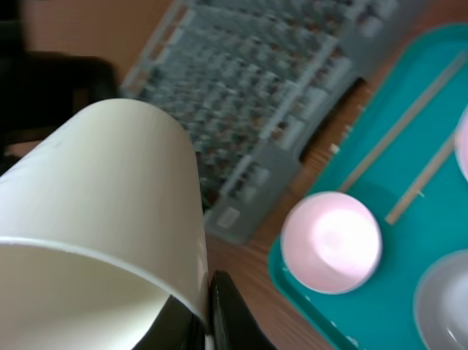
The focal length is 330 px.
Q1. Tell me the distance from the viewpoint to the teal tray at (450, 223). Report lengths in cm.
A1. Around 35.1 cm.

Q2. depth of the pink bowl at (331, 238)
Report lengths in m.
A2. Around 0.411 m.

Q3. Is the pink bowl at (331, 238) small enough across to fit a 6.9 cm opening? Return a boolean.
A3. False

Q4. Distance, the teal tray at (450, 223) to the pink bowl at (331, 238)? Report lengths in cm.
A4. Around 12.6 cm.

